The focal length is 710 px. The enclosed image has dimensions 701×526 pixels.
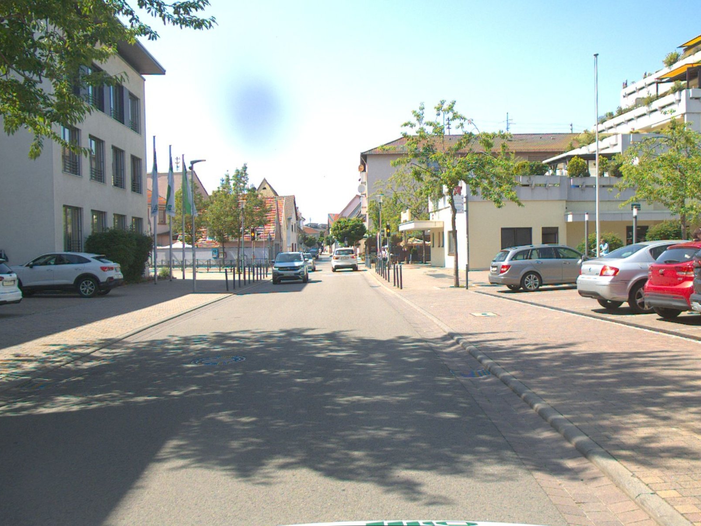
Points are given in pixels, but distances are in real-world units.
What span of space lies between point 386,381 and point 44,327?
9493 millimetres

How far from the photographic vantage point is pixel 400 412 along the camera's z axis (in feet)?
21.5

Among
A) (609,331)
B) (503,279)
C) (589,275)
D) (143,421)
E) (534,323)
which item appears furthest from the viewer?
(503,279)

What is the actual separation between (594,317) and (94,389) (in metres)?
9.46

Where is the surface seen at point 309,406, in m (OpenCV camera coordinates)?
(-0.38, 1.31, 6.81)

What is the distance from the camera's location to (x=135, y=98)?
136 feet

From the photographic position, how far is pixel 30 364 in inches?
397

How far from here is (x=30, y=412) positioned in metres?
7.05

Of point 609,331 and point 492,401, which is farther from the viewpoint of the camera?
point 609,331

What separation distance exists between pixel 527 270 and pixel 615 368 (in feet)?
49.1

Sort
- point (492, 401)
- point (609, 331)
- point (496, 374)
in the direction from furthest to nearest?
point (609, 331) > point (496, 374) > point (492, 401)

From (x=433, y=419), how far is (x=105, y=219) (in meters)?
31.4

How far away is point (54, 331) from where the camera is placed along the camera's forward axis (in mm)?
13909

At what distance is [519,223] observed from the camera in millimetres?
41544

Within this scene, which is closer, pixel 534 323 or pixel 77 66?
pixel 77 66

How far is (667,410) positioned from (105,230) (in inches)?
1133

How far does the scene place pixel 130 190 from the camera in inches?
1529

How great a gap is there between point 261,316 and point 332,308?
2206 mm

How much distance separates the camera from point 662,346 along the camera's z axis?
9.22 m

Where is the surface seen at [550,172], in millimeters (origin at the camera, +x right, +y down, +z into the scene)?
(13841, -6022, 48452)

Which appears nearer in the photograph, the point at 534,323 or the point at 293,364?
the point at 293,364

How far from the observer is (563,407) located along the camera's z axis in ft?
21.4

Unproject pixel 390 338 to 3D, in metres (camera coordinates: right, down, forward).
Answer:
(0.68, 1.21, 11.87)
